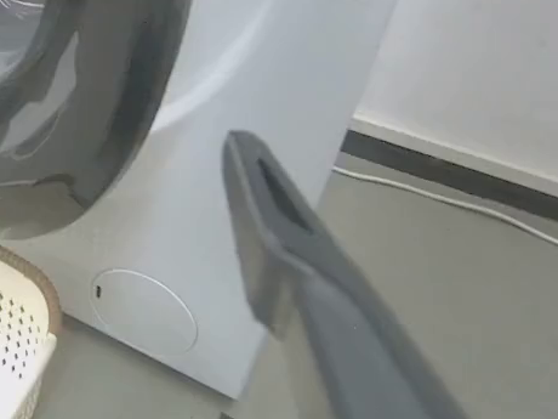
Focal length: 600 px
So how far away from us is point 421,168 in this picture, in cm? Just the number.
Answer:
105.7
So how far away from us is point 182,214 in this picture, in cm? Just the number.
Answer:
50.6
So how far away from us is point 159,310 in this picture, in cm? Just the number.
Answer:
58.9
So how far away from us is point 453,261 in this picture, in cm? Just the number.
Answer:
94.3
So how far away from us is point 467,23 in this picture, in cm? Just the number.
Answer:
90.8
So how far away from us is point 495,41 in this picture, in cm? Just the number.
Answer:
91.7
